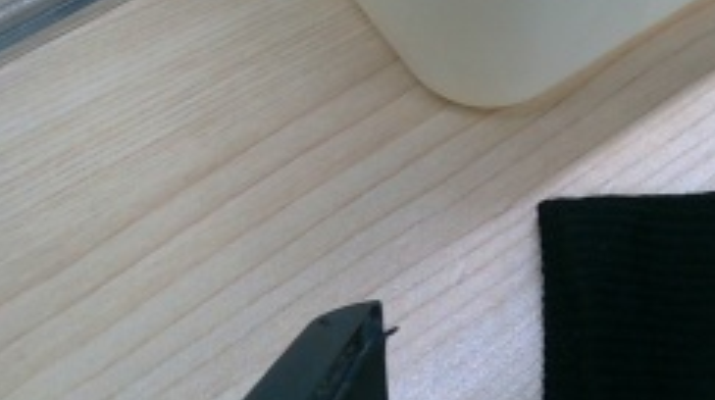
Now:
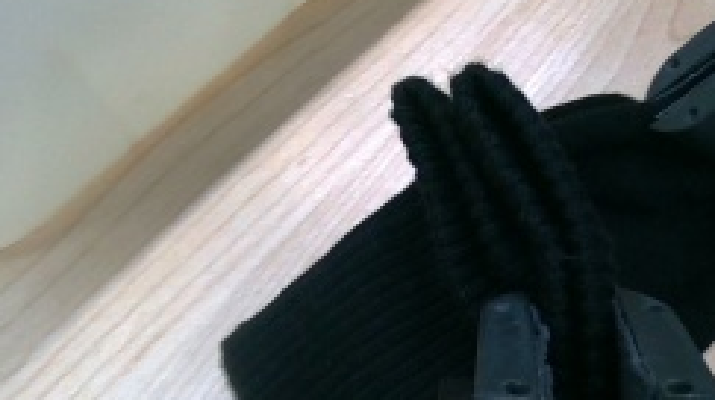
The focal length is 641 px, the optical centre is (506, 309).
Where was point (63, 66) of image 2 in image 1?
out of view
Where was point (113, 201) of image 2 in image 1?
[598, 86]
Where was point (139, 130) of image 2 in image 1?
[643, 25]
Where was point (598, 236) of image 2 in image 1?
moved
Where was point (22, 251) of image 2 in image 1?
[518, 113]
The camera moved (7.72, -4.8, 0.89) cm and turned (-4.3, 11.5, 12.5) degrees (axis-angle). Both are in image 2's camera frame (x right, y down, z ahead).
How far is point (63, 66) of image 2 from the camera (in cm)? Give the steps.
In image 1: out of view, so can't triangulate
Depth ≈ 12.8 cm
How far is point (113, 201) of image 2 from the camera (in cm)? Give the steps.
In image 1: (598, 86)
Lens distortion: small
Without the rotation = (598, 86) rotated by (4.3, -11.5, -12.5) degrees = (413, 30)
Disparity in x = 413 − 113 = 300 px
Pixels from centre = 413 − 506 = -93 px
Depth = (focal length × move right − pixels from centre × move ahead) / disparity = (641 × 7.72 − (-93) × 0.89) / 300 = (4948.52 − (-82.77)) / 300 = 5031.29 / 300 = 16.8 cm
